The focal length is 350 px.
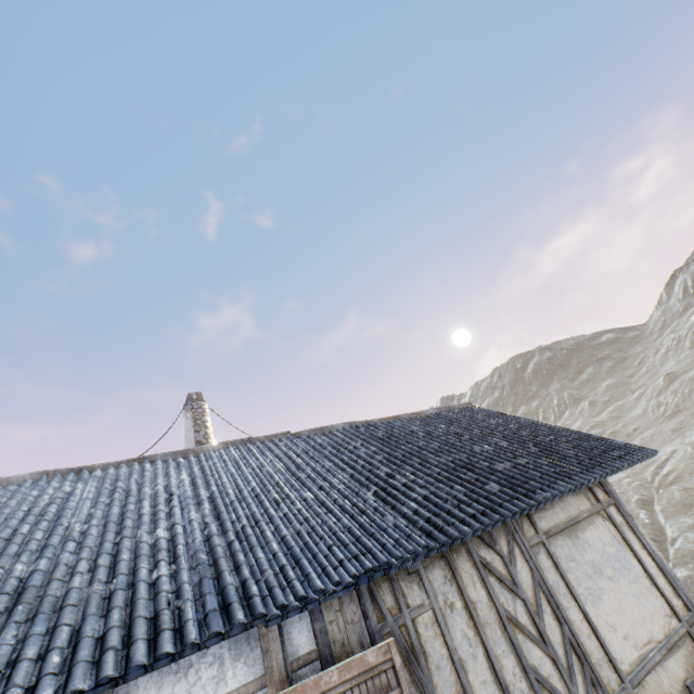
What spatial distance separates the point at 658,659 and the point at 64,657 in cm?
707

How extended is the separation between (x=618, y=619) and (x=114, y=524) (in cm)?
708

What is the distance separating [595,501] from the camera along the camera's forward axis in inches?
245

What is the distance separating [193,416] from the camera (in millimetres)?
10680

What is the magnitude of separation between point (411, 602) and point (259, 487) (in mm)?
2658

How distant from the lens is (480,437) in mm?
7695

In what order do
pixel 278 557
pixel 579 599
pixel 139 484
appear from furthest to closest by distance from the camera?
pixel 139 484 → pixel 579 599 → pixel 278 557

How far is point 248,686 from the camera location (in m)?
3.17

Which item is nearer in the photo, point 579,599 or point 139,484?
point 579,599

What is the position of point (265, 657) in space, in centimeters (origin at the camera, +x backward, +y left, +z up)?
(-331, 78, -296)

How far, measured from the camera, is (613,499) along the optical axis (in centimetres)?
638

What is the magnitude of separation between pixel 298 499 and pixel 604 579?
15.8 ft

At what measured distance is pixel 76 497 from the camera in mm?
5184

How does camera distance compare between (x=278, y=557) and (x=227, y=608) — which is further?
(x=278, y=557)

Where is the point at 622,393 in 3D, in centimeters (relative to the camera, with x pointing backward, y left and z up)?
(-6662, -5299, -885)

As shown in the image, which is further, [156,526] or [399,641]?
[156,526]

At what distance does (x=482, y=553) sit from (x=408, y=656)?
1.69 meters

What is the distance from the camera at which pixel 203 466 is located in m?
6.27

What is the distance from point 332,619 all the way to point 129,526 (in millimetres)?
2754

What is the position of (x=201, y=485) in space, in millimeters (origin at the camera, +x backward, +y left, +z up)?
(-5543, 2330, -2209)

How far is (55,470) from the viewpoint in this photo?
597 cm

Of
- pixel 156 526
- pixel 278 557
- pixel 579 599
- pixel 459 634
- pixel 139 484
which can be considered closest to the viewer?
pixel 278 557

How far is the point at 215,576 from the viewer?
3.55 metres
